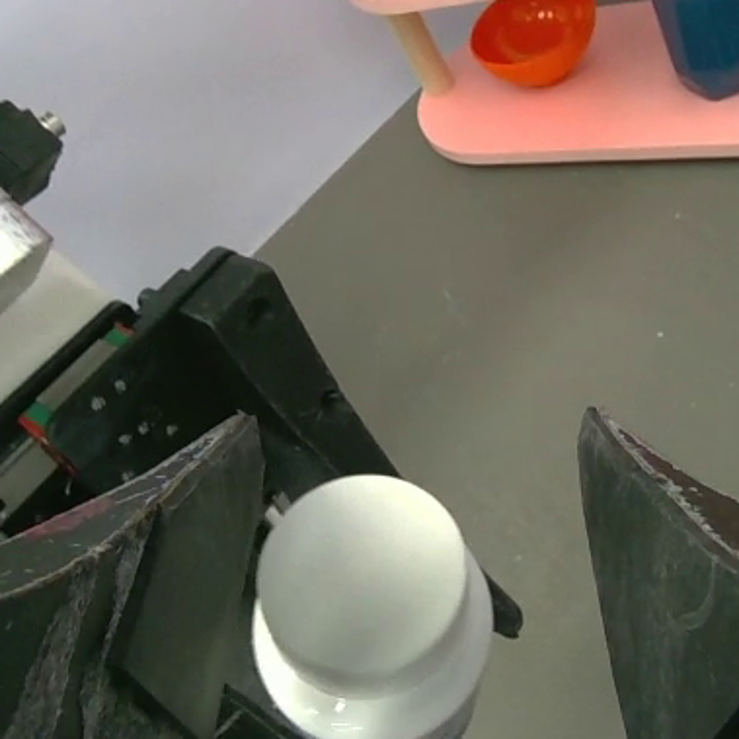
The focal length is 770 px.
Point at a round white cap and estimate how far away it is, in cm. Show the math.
Pixel: (365, 558)
Edges: (361, 476), (361, 689)
Size in the image = 689 - 476 = 213 px
Actual size ≈ 3.8 cm
Distance from the camera = focal length * actual size / size in the image = 770 * 3.8 / 213 = 13.7 cm
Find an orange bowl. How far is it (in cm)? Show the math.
Pixel: (529, 41)
Edges: (473, 49), (590, 33)
Size in the image = sqrt((590 - 473)^2 + (49 - 33)^2) = 118 px
Actual size ≈ 10.3 cm
Distance from the camera = focal length * actual size / size in the image = 770 * 10.3 / 118 = 67.2 cm
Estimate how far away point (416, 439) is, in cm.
58.5
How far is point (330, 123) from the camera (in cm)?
82.4
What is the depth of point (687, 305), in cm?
55.0
